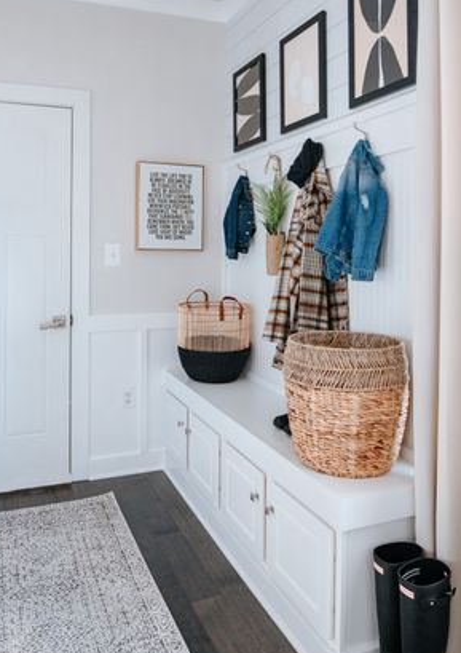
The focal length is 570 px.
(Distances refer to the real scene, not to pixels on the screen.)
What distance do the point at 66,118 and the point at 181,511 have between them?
211cm

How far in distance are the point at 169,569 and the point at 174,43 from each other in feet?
8.89

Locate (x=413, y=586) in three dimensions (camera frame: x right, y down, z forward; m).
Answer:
(0.47, 0.66, 1.55)

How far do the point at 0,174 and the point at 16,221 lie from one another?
25cm

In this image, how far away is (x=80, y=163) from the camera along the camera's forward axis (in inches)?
117

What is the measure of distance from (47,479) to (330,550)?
6.15 ft

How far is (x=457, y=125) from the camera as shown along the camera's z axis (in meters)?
1.58

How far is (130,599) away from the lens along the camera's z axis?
2140 millimetres

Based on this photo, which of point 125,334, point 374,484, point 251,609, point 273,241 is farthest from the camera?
point 125,334

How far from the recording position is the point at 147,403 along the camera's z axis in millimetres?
3290

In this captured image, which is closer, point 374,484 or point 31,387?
point 374,484

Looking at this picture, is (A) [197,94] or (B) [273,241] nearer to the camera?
(B) [273,241]

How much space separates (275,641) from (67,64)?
2.81 metres

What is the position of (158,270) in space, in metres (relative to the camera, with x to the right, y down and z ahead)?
(-0.42, -0.32, 3.24)

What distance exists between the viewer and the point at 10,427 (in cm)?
299

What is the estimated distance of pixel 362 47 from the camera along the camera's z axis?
6.94 feet

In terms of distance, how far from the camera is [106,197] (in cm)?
307

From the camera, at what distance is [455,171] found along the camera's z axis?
1577 millimetres

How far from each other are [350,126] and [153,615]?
6.36 feet

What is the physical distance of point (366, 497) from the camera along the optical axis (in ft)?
5.63

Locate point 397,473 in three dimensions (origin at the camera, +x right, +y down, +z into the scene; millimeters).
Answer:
(522, 457, 1877)

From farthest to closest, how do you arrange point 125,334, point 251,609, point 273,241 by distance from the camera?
point 125,334
point 273,241
point 251,609

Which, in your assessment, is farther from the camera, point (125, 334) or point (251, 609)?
point (125, 334)
